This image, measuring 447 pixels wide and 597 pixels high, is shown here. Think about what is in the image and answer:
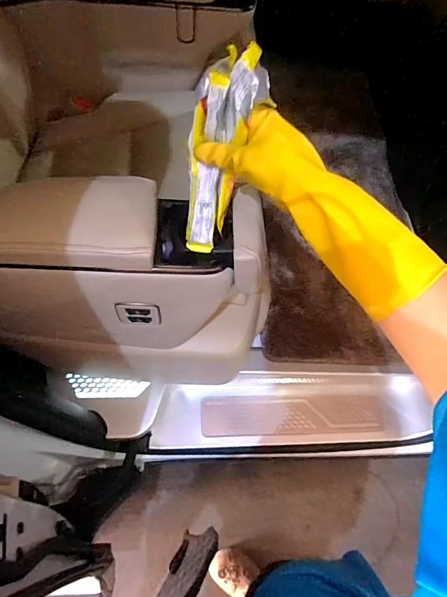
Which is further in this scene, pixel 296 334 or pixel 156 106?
pixel 296 334

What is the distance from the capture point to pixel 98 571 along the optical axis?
0.837 meters

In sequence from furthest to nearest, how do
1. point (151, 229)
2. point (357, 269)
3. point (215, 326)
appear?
point (215, 326) → point (151, 229) → point (357, 269)

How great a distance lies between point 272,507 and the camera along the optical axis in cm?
123.9

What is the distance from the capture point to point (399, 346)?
35.4 cm

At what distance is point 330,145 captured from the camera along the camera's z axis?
145.8 cm

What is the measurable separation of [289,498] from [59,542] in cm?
75.4

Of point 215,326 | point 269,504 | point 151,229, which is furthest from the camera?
point 269,504

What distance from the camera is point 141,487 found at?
48.37 inches

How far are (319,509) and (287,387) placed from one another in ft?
1.526

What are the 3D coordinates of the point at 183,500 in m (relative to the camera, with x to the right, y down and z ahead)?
(-0.123, 0.617, 1.246)

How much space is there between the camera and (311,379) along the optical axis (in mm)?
997

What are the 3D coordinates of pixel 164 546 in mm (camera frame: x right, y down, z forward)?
(-175, 732, 1203)

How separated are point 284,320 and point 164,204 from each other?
555 millimetres

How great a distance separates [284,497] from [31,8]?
1356mm

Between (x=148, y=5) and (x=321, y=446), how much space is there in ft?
3.353

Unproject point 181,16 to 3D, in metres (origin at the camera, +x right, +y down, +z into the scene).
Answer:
(-0.080, -0.533, 0.770)

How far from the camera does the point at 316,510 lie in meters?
1.206

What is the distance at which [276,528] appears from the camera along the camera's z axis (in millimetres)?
1223

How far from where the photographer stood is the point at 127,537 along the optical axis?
117.7 cm

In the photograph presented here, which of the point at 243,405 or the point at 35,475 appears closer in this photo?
the point at 35,475

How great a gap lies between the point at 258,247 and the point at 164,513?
1069mm

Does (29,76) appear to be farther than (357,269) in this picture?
Yes
